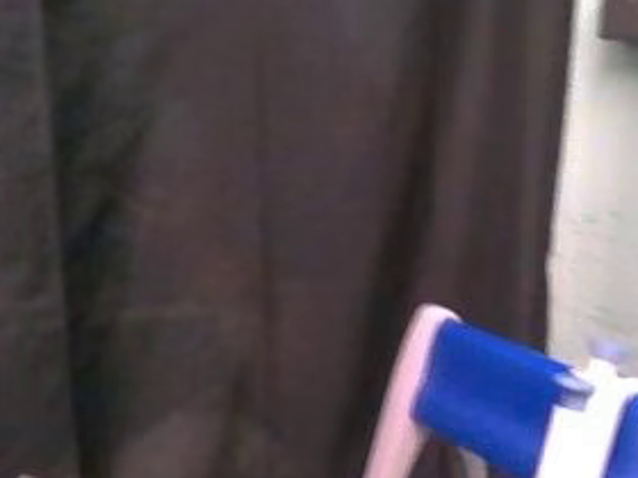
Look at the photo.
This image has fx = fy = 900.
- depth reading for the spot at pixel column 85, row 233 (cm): 80.7
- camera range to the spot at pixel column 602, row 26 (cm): 88.9
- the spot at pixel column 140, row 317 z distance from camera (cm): 85.0
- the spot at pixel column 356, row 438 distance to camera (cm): 96.5
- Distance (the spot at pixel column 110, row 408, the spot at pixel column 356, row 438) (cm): 26.5
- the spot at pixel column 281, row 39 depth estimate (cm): 85.3
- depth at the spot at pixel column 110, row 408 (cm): 85.4
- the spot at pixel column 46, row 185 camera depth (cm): 77.0
